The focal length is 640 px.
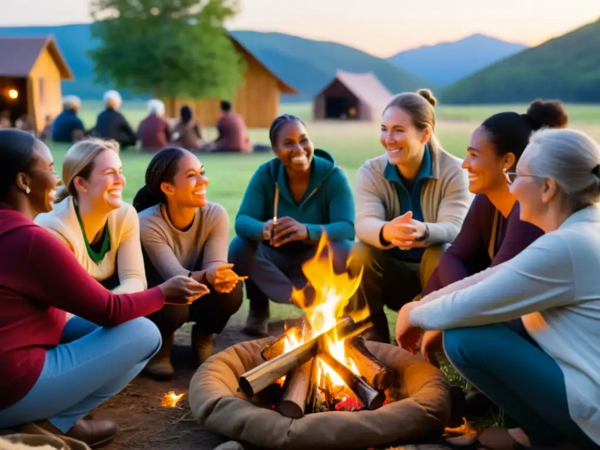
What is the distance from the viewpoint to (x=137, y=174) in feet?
37.4

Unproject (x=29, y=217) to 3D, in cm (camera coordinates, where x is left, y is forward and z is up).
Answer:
(110, 262, 3)

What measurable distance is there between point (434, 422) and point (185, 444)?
1132 mm

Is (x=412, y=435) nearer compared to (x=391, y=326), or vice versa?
(x=412, y=435)

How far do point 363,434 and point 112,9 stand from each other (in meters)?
23.5

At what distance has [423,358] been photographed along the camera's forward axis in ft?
10.6

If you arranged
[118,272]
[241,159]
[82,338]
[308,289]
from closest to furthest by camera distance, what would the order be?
1. [82,338]
2. [118,272]
3. [308,289]
4. [241,159]

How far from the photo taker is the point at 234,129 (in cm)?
1505

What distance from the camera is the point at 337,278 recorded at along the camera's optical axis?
165 inches

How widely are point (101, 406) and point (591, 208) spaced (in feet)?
8.49

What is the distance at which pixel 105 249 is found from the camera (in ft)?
11.6

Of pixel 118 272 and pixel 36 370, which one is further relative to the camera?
pixel 118 272

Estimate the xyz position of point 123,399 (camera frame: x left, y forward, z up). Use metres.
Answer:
(0.96, 3.50, -0.95)

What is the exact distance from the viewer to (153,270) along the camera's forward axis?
12.8 ft

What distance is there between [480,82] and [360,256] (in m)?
12.3

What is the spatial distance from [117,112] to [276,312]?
1102cm

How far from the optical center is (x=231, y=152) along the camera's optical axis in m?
15.5

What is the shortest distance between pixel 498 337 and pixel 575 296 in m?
0.36

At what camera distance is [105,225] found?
11.6 feet

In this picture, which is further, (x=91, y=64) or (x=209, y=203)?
(x=91, y=64)

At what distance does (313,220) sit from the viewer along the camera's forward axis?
4.43 meters

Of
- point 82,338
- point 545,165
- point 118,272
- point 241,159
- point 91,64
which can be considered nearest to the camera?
point 545,165

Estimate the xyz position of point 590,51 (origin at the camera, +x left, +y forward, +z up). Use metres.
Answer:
(-6.04, 13.38, 3.61)
